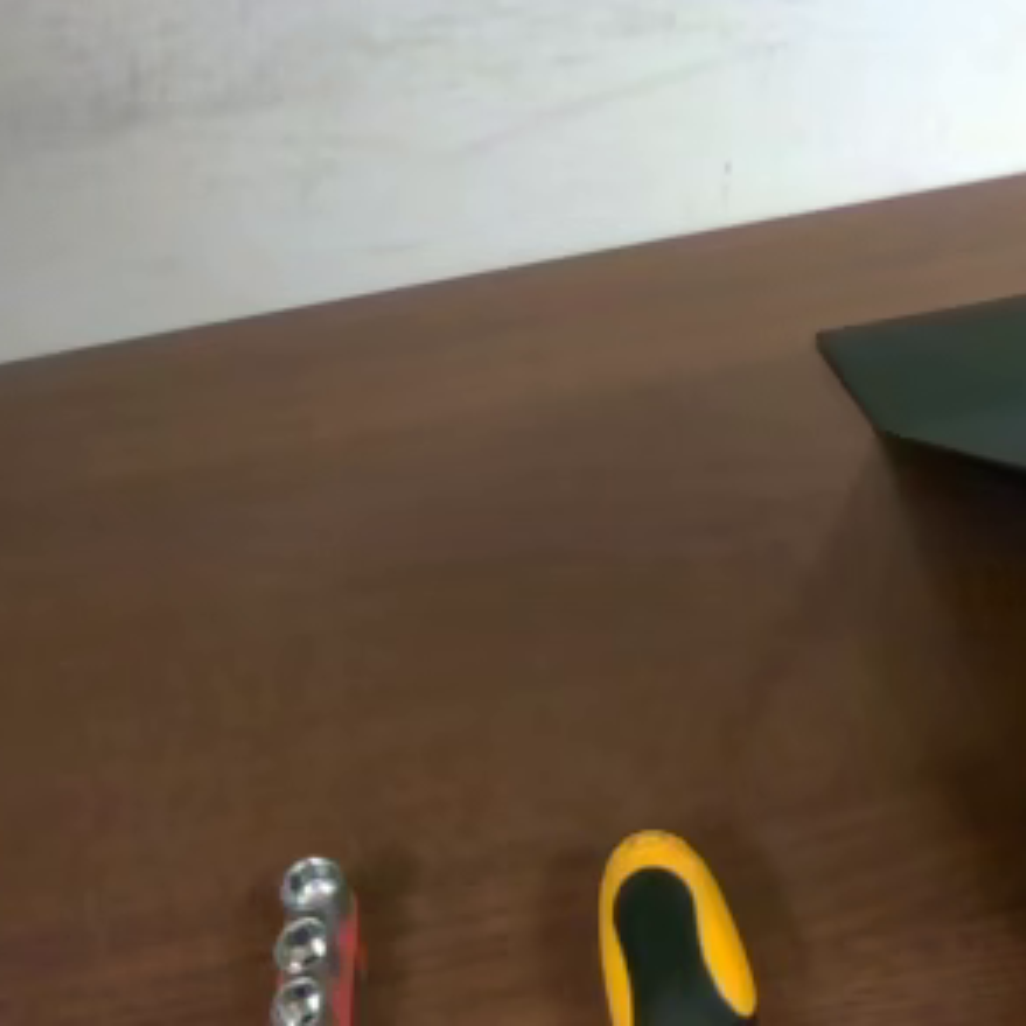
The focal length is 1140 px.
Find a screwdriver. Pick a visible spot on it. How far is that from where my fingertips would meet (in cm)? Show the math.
Where the fingertips would meet: at (501, 801), depth: about 9.5 cm
Screwdriver: at (674, 961), depth: about 23.0 cm
Ahead = object depth - fingertip depth = 23.0 - 9.5 = 13.5 cm
Right of the fingertips: about 3.4 cm
Down from the fingertips: about 8.1 cm
Straight-line distance = sqrt(ahead^2 + right^2 + down^2) = sqrt(13.5^2 + 3.4^2 + 8.1^2) = 16.1 cm
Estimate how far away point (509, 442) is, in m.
0.47
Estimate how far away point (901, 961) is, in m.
0.25
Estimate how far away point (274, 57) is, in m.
0.57
